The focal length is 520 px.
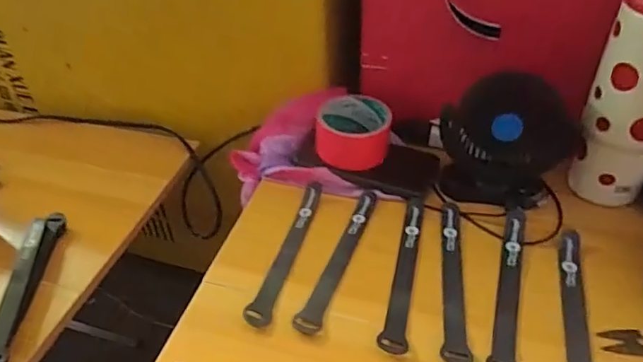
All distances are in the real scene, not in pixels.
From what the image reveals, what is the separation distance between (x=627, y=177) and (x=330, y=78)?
360mm

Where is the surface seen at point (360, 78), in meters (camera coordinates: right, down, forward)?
(0.049, -0.134, 0.703)

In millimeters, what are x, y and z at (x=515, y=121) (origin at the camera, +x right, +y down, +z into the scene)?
(187, -57, 533)

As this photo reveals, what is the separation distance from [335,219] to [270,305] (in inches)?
5.18

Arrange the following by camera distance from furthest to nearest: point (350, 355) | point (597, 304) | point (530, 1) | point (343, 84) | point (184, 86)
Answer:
1. point (184, 86)
2. point (343, 84)
3. point (530, 1)
4. point (597, 304)
5. point (350, 355)

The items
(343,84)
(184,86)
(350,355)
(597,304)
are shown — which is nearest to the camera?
(350,355)

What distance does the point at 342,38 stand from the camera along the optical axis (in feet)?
2.234

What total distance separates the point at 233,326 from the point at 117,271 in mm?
748

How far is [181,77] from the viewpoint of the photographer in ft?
3.249

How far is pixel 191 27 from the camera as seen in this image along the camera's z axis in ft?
3.186

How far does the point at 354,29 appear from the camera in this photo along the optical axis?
26.43 inches

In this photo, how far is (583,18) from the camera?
20.85 inches

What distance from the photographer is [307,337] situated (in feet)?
1.530

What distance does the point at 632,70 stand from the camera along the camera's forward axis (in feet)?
1.631

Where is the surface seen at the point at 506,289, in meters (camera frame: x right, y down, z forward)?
(0.173, 0.103, 0.507)

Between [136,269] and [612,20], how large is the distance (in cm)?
99.3

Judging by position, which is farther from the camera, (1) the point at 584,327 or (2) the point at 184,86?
(2) the point at 184,86

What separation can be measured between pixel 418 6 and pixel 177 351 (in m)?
0.433

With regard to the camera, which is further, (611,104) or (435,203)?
(435,203)

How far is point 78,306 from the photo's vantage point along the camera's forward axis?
578 mm

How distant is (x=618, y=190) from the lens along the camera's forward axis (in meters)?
0.569

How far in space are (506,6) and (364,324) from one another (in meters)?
0.360

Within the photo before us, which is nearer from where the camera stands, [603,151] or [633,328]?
[633,328]
